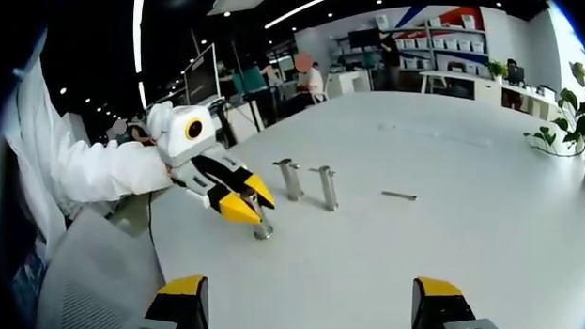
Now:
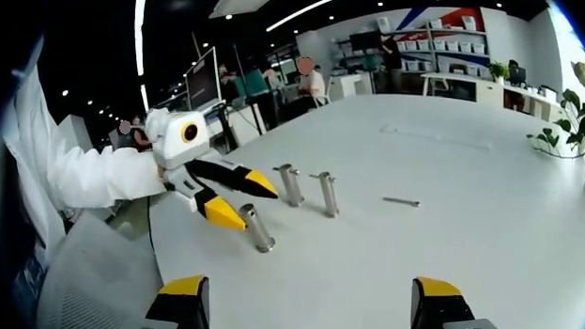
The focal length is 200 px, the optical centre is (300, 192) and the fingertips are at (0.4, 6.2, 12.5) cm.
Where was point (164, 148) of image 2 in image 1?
[169, 145]
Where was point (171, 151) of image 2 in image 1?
[175, 148]
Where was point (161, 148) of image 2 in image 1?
[166, 144]
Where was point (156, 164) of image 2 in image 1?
[161, 159]
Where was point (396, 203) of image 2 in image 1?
[394, 197]
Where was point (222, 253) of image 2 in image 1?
[222, 246]
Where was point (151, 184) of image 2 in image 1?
[158, 179]
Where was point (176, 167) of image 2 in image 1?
[182, 164]
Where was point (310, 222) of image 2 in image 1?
[310, 215]
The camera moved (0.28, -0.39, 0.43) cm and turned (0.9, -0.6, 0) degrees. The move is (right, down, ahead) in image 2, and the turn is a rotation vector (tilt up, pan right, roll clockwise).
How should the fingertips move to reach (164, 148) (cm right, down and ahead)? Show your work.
Same point in image 1: (169, 145)
Lens distortion: too large to triangulate
Estimated depth ≈ 19.7 cm
Right of the camera ≈ -16.4 cm
Down from the camera ≈ -5.3 cm
From the fingertips = (right, down, depth) - fingertips = (-16.4, -5.3, 19.7) - (0.4, 6.2, 12.5) = (-16.8, -11.5, 7.2) cm
If I closed now, would that point be between the fingertips? no
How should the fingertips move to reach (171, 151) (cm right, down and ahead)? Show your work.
Same point in image 1: (175, 148)
Lens distortion: too large to triangulate
Estimated depth ≈ 20.3 cm
Right of the camera ≈ -15.7 cm
Down from the camera ≈ -5.0 cm
From the fingertips = (right, down, depth) - fingertips = (-15.7, -5.0, 20.3) - (0.4, 6.2, 12.5) = (-16.1, -11.2, 7.8) cm
If I closed now, would that point be between the fingertips? no
